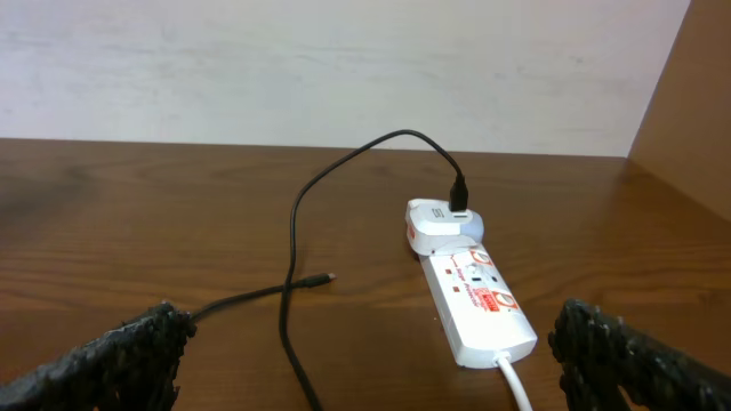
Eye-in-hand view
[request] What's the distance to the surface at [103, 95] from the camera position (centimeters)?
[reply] ~53.7 centimeters
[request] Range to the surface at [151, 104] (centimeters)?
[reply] ~55.0 centimeters
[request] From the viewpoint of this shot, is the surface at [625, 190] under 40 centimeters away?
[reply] no
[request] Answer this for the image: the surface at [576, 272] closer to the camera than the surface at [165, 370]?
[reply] no
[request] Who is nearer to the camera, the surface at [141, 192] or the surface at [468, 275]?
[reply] the surface at [468, 275]
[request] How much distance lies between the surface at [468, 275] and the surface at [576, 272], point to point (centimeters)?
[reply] ~14.3 centimeters
